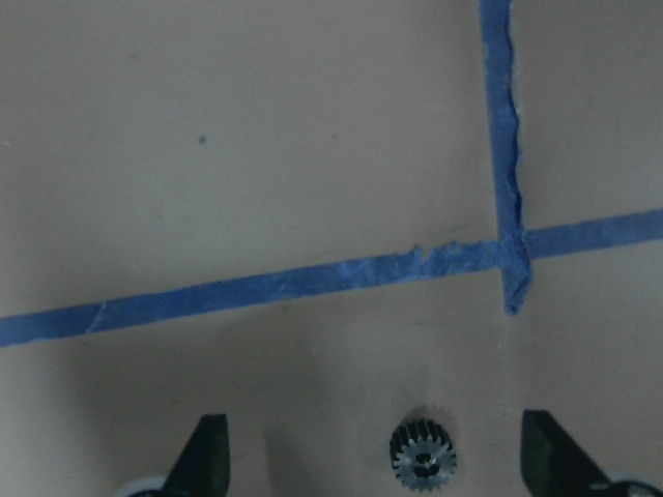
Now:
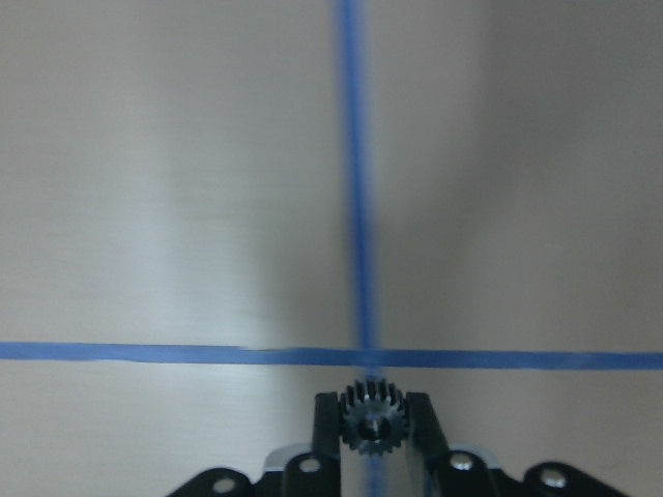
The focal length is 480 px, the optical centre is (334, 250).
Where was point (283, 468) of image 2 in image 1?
on the gripper
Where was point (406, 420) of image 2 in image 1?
on the gripper
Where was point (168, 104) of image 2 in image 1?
out of view
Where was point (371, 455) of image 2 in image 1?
on the gripper
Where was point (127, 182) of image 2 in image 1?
out of view
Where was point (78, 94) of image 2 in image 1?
out of view
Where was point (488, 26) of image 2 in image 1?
out of view
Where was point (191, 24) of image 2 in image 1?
out of view
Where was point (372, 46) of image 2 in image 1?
out of view
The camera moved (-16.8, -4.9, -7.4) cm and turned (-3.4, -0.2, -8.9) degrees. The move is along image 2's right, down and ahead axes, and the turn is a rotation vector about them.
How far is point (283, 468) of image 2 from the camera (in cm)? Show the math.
Same point in image 1: it moves with the camera, so can't triangulate
Depth ≈ 11.1 cm
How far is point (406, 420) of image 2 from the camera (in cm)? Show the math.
Same point in image 1: it moves with the camera, so can't triangulate
Depth ≈ 14.3 cm
